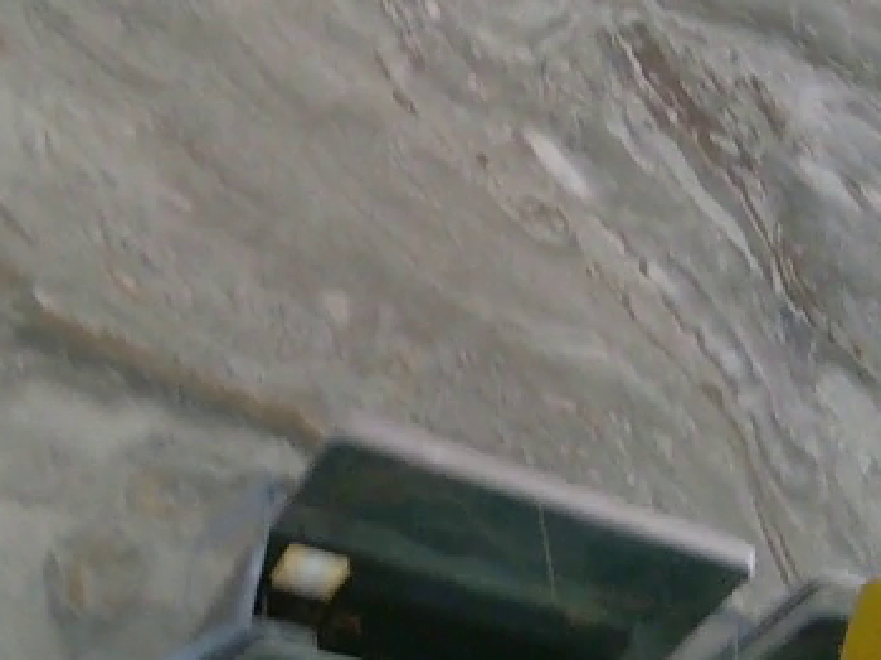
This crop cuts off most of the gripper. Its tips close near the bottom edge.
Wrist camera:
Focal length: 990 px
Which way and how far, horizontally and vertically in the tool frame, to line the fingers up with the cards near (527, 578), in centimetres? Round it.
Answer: 3 centimeters to the right and 5 centimeters down
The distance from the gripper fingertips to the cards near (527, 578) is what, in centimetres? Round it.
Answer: 8 centimeters
